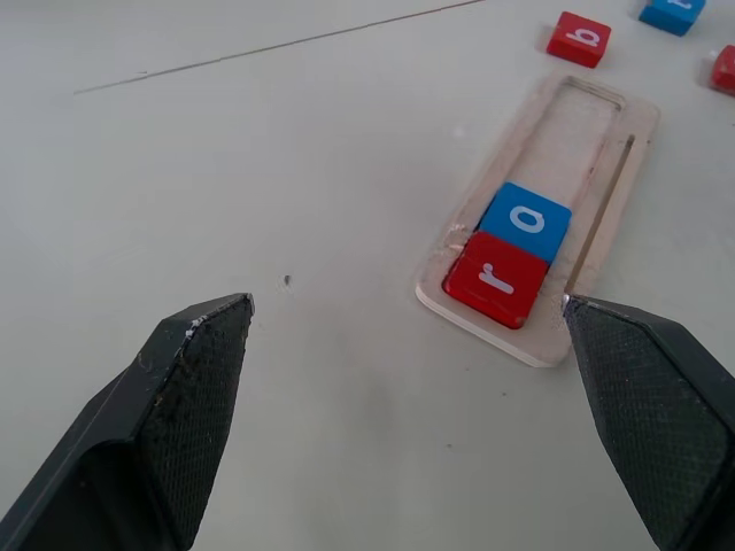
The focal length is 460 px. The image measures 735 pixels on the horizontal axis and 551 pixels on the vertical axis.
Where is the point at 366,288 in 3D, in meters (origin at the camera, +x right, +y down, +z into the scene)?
(0.001, 0.004, 0.158)

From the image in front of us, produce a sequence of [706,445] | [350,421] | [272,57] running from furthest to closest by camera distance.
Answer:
[272,57]
[350,421]
[706,445]

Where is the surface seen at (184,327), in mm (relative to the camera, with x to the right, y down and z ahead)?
(-30, 8, 74)

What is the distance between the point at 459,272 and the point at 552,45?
6.15 inches

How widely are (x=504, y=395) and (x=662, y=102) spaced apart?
0.600 feet

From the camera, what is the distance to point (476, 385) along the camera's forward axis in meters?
0.146

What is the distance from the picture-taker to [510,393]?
145 millimetres

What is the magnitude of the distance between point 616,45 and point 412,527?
267 mm

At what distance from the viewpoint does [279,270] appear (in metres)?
0.158

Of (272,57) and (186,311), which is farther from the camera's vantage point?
(272,57)

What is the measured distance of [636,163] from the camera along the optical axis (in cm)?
19.7

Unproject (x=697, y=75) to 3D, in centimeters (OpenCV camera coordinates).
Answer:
(18.0, -11.0, 24.0)

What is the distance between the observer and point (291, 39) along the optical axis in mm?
222

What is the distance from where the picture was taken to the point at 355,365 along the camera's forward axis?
0.143 meters

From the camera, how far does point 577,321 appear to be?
9.8 centimetres

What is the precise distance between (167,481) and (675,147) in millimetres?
241

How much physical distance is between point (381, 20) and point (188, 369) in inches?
9.08

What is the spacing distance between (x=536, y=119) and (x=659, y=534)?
18.5cm

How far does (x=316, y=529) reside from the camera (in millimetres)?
118

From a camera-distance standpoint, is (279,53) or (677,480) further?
(279,53)

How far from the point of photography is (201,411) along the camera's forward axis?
0.240 feet

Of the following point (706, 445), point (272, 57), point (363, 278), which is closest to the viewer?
point (706, 445)

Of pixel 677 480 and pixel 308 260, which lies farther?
pixel 308 260
